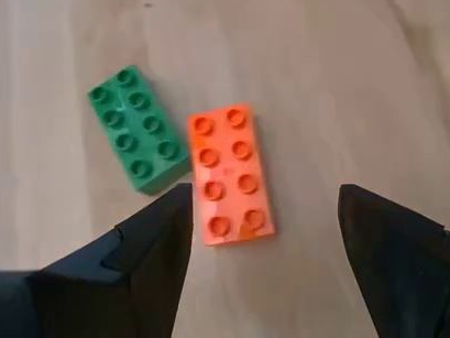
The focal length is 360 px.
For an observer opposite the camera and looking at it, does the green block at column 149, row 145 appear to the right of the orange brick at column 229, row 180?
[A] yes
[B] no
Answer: A
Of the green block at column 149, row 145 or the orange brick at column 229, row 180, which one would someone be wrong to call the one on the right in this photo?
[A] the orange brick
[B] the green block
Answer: B
